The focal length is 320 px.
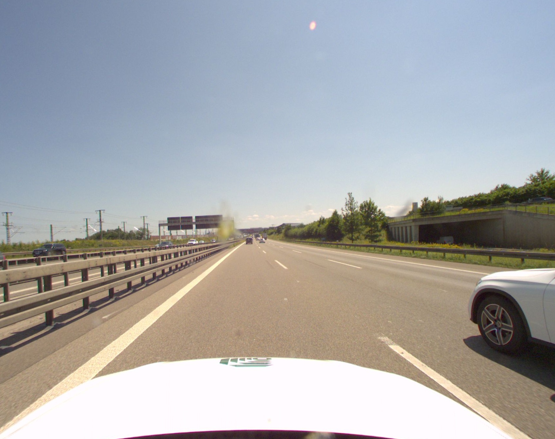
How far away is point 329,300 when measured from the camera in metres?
7.82

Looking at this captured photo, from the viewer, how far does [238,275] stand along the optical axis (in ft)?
44.0

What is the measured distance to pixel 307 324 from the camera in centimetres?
562

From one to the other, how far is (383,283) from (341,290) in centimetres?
206

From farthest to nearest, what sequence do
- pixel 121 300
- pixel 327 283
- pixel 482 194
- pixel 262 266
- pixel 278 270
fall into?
pixel 482 194 > pixel 262 266 > pixel 278 270 > pixel 327 283 > pixel 121 300

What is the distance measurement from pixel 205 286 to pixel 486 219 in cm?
6564

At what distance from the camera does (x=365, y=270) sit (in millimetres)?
15310

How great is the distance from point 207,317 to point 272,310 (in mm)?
1413

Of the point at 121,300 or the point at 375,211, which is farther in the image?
the point at 375,211

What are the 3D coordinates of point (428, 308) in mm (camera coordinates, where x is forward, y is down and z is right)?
(7030, 1870, 3139)

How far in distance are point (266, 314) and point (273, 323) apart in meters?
0.69

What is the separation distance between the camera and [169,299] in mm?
7764

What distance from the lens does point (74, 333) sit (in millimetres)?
4780

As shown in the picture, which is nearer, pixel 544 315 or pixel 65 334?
pixel 544 315

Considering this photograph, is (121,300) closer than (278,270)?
Yes

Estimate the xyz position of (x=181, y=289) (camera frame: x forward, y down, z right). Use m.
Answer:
(9.39, 2.13, -2.96)

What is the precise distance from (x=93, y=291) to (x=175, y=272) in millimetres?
8882

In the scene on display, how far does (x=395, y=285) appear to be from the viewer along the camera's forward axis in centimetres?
1035

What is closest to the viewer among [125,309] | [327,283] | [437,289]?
[125,309]

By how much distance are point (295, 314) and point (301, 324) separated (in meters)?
0.75

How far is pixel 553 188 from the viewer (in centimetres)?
6544

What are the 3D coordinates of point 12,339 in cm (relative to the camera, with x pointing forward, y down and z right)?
(458, 191, -427)

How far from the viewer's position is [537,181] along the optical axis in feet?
243
